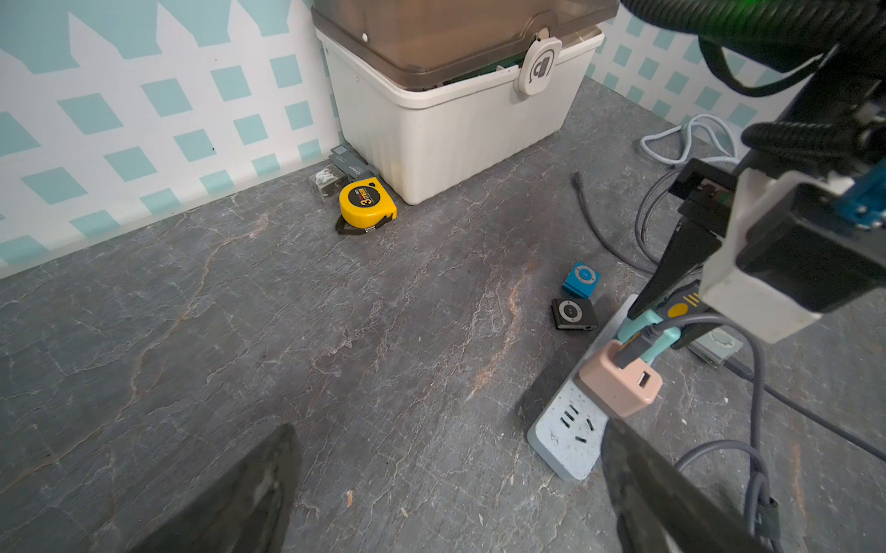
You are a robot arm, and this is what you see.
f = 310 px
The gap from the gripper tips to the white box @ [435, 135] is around 27.7 centimeters.
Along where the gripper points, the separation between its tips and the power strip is 9.0 centimeters.
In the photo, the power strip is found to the right of the gripper.
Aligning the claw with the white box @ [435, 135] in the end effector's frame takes 1.2 centimeters left and 5.9 centimeters up.
